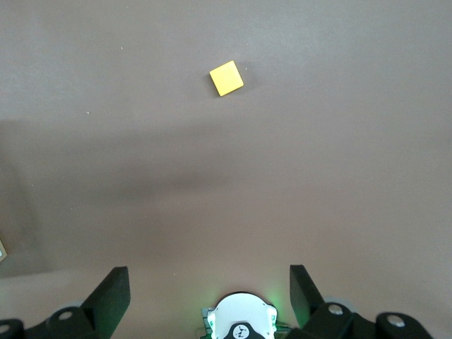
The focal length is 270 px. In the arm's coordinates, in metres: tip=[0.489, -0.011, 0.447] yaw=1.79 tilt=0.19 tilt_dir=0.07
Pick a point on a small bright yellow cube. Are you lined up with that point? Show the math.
Small bright yellow cube: at (227, 78)
Where the gripper would land: (226, 135)
Gap right in the image ≈ 0.003 m
Gap up in the image ≈ 0.117 m
Image right, in the arm's axes = (cos(yaw), sin(yaw)) = (cos(1.79), sin(1.79)) = (-0.217, 0.976)
Image up, in the arm's axes = (-sin(yaw), cos(yaw)) = (-0.976, -0.217)
Move = gap right × image right + gap up × image up = 0.003 × (-0.217, 0.976) + 0.117 × (-0.976, -0.217) = (-0.115, -0.022) m
New position = tip + move = (0.489, -0.011) + (-0.115, -0.022) = (0.374, -0.033) m
Length of the move = √((-0.115)² + (-0.022)²) = 0.117 m
Lined up (within 0.02 m)? 0.117 ≥ 0.02, so no
